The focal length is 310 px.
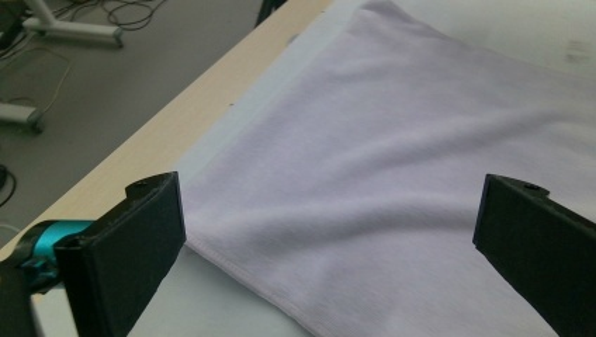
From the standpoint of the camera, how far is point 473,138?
0.269 m

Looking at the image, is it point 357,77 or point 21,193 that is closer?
point 357,77

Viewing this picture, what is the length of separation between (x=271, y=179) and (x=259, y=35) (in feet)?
0.812

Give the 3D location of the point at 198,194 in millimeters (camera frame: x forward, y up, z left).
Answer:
(242, -21, 79)

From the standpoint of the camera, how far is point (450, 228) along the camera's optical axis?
0.721 feet

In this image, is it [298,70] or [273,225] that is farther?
[298,70]

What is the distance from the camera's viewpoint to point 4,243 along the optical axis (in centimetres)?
90.0

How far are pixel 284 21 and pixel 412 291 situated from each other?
1.242ft

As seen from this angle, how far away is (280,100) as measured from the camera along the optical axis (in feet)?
0.995

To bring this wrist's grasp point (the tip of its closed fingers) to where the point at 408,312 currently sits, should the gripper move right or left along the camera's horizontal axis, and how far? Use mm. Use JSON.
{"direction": "right", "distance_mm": 59}

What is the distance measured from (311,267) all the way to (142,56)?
4.996ft

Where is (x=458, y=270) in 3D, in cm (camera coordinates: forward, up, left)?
(20.2, -6.8, -10.7)

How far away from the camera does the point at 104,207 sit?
0.257 m

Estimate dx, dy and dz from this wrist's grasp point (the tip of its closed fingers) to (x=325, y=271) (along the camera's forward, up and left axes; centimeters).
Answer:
(9.1, -6.2, -0.9)

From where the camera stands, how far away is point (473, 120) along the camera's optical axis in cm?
28.2

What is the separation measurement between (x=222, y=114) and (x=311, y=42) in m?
0.147

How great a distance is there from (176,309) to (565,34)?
498mm

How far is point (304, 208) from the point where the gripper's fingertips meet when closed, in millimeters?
121

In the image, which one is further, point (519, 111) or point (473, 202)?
point (519, 111)

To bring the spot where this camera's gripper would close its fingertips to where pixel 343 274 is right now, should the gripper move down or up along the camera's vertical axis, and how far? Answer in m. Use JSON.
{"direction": "down", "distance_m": 0.063}

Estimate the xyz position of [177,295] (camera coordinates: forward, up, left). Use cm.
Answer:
(19.7, -8.3, 7.8)

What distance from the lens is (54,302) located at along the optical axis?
196 millimetres

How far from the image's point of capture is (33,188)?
3.299 ft

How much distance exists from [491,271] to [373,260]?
7.8cm

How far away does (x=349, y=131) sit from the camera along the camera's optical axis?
27.7 centimetres

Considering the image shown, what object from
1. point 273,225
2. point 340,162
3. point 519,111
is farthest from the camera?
point 519,111

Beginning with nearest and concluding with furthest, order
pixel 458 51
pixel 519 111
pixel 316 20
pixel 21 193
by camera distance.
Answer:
pixel 519 111
pixel 458 51
pixel 316 20
pixel 21 193
